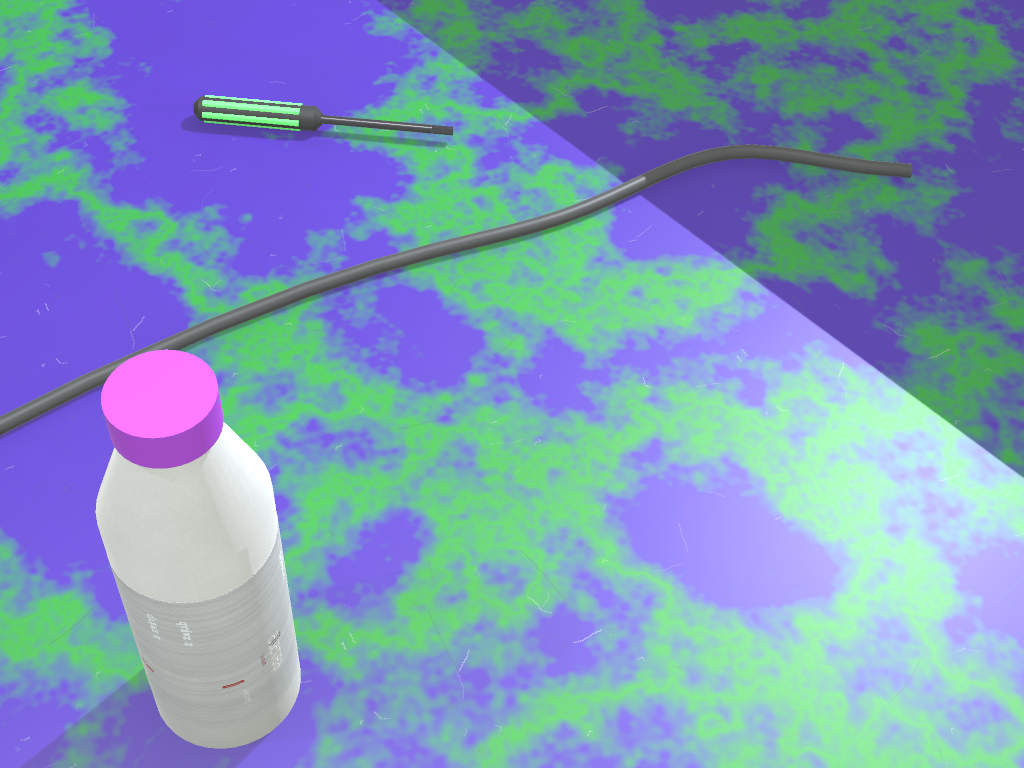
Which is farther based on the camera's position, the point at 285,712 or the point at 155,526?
the point at 285,712

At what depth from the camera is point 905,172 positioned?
26.23 inches

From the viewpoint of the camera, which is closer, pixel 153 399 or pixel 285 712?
pixel 153 399

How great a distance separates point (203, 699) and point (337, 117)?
321mm

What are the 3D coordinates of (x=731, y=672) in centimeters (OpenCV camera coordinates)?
(7.8, 10.2, 49.6)

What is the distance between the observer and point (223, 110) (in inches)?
26.23

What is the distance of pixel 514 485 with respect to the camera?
21.44 inches

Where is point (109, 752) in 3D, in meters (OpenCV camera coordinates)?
(-0.134, 0.123, 0.467)

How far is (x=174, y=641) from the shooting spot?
41.6 cm

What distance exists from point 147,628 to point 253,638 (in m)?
0.032

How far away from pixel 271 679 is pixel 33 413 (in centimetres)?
17.1

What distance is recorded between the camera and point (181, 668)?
428mm

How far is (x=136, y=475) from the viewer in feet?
1.223

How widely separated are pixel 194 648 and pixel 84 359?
19.9 centimetres

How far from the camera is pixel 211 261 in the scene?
2.020ft

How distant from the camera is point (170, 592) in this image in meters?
0.394

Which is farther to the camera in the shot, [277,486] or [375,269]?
[375,269]

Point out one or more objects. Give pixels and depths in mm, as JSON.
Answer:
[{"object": "bottle", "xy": [196, 553], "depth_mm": 384}]
